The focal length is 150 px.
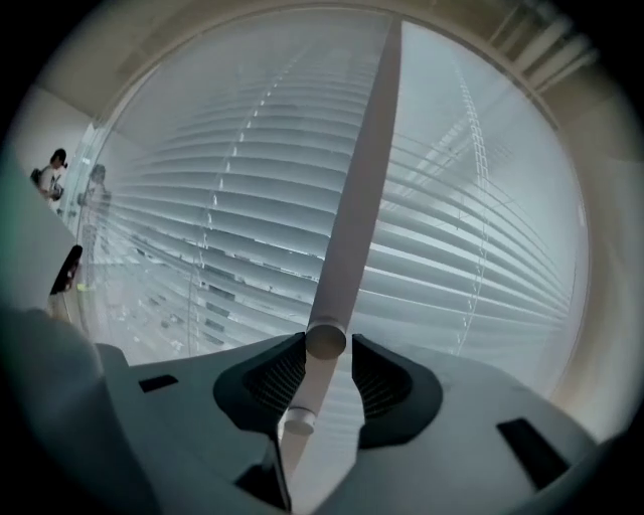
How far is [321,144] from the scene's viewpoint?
160mm

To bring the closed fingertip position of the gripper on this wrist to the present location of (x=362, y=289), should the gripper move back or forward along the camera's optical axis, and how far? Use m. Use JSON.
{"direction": "forward", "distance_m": 0.058}

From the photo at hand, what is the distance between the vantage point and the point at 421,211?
0.158 m

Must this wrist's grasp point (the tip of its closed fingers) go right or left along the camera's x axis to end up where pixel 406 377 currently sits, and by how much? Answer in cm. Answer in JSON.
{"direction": "right", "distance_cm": 4.3}

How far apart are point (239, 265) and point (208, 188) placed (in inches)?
4.73

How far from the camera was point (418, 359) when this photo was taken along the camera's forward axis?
6.39 inches

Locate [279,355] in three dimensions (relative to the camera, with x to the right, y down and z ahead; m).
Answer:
(-0.025, 0.056, 0.076)

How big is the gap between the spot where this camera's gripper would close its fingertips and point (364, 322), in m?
0.083

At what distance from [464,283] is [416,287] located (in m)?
0.078

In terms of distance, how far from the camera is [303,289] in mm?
168

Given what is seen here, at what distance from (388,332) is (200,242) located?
271 mm

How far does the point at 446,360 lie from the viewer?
0.159m

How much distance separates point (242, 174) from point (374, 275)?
205mm

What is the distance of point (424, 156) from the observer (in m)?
0.154

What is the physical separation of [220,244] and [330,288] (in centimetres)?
15.2

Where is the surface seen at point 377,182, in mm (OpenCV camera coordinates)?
(50, -69, 129)

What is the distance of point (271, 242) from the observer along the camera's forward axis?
168mm

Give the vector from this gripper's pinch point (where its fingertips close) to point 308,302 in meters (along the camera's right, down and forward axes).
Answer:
(-0.010, -0.001, 0.061)

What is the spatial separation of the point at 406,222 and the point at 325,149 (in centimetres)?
12.9

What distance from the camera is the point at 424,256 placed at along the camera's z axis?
0.527 feet

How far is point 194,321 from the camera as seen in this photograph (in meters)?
0.180

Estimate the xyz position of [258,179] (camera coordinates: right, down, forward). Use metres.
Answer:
(-0.080, -0.095, 0.166)
